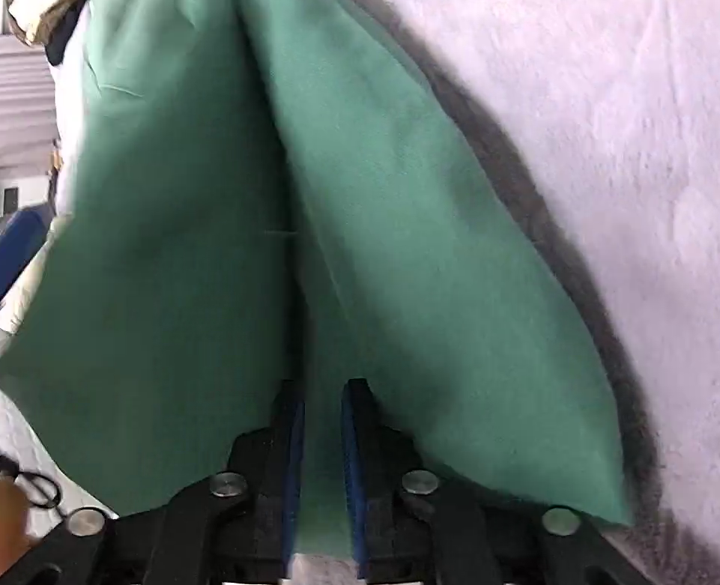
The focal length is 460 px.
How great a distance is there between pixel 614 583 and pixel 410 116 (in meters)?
0.100

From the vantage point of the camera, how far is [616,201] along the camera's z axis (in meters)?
0.083

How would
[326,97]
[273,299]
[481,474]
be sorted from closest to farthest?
[481,474], [326,97], [273,299]

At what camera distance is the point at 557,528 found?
66 mm

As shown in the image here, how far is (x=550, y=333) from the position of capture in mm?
81

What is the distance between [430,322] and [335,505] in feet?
0.220

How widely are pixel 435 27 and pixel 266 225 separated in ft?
0.254

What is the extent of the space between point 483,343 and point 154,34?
5.51 inches

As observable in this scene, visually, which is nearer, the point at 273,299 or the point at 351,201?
the point at 351,201

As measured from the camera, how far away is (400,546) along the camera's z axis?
6.8 cm

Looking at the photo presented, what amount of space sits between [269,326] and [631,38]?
122mm

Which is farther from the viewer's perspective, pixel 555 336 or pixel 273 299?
pixel 273 299

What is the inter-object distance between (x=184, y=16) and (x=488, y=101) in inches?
4.14

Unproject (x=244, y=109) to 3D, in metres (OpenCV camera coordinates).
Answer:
(-0.035, -0.056, 0.132)

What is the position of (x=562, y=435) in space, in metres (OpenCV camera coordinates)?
(0.038, 0.026, 0.077)

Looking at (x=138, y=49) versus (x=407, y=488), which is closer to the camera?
(x=407, y=488)

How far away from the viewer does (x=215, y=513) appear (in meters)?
0.070

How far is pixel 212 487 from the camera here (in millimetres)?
76

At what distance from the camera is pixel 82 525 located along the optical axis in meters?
0.064

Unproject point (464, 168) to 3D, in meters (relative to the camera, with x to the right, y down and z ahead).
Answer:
(0.022, -0.026, 0.093)

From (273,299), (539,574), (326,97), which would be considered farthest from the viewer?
(273,299)

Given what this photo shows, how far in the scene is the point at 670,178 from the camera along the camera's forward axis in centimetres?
7.3

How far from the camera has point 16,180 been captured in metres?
2.050
